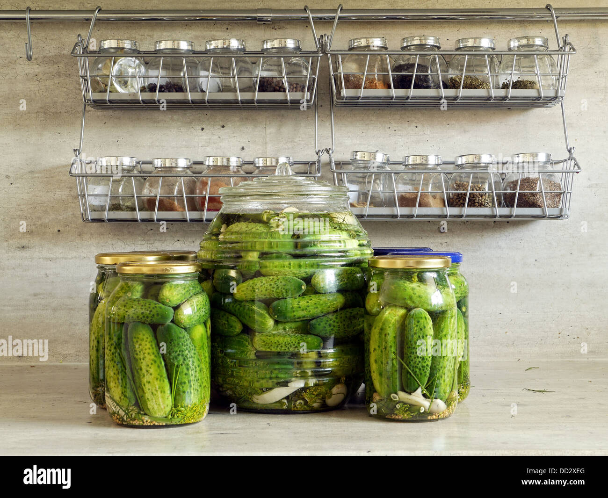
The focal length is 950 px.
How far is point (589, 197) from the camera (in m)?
1.280
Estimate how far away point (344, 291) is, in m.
0.970
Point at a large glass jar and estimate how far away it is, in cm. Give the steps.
Position in the image: (285, 293)
Edges: (282, 164), (289, 412)
Size in the image = √((289 − 282)² + (412 − 164)²) = 248 px
True size ≈ 25.2 cm
Depth = focal length × true size / size in the image = 950 × 25.2 / 248 = 96.5 cm
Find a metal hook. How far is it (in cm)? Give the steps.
Position in the image: (29, 36)
Edges: (28, 6), (29, 60)
Size in the image = √((29 − 28)² + (60 − 6)²) = 54 px
True size ≈ 6.9 cm
Depth = focal length × true size / size in the image = 950 × 6.9 / 54 = 121.4 cm
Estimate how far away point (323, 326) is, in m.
0.956
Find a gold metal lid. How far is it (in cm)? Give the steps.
Position in the image: (158, 267)
Edges: (116, 268), (200, 267)
Size in the image = √((200 − 116)² + (268 − 267)²) = 84 px
True size ≈ 8.0 cm
Depth = focal length × true size / size in the image = 950 × 8.0 / 84 = 90.5 cm
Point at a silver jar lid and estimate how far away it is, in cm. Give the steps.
Position in the image: (528, 42)
Edges: (507, 43), (548, 41)
Size in the image = √((548 − 507)² + (43 − 41)²) = 41 px
True size ≈ 5.0 cm
Depth = focal length × true size / size in the image = 950 × 5.0 / 41 = 115.9 cm
